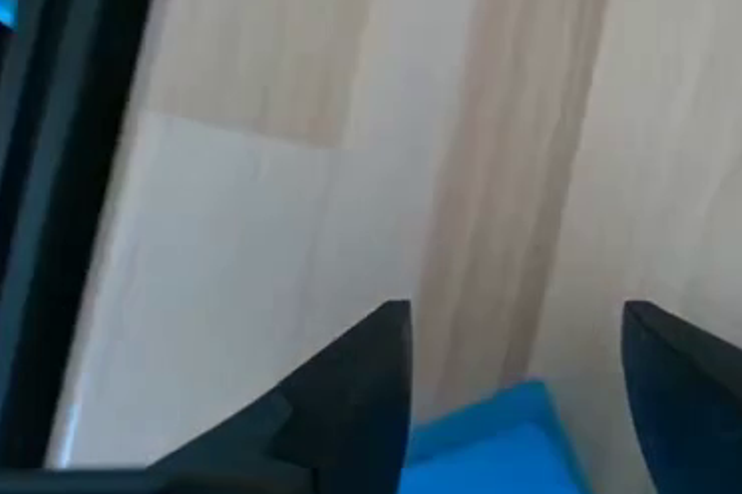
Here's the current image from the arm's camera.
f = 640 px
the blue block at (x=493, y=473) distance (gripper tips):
1 in
